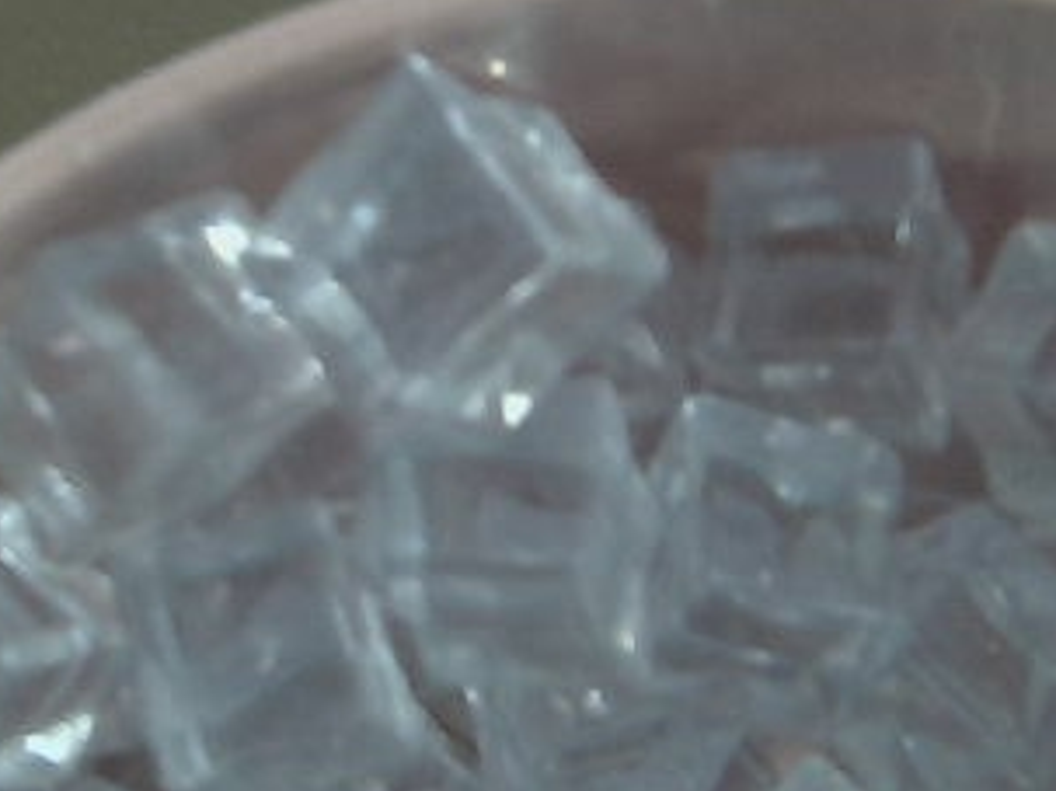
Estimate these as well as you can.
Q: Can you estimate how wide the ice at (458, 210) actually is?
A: 0.029 metres
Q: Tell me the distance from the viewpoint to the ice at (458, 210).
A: 0.138 metres
